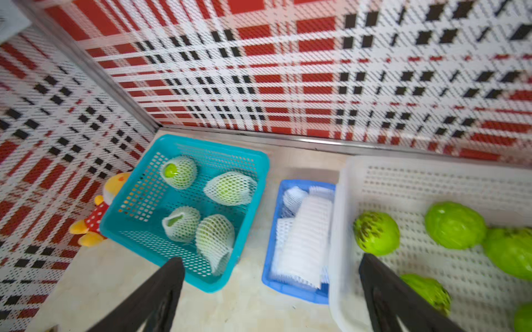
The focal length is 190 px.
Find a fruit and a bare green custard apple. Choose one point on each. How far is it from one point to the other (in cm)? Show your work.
Fruit: pixel (455, 226), depth ≈ 29.3 cm
Bare green custard apple: pixel (427, 287), depth ≈ 26.7 cm
Gap across the image ≈ 9.9 cm
Depth gap = 29.3 - 26.7 = 2.6 cm
Distance = √(gap across the image² + depth gap²) = √(9.9² + 2.6²) = 10.2 cm
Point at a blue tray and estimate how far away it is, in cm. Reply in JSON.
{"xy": [146, 199], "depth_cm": 50.4}
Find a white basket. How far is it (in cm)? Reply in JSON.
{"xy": [394, 186], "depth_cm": 37.1}
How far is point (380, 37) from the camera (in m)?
0.308
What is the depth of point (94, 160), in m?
0.593
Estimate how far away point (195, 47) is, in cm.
41.8
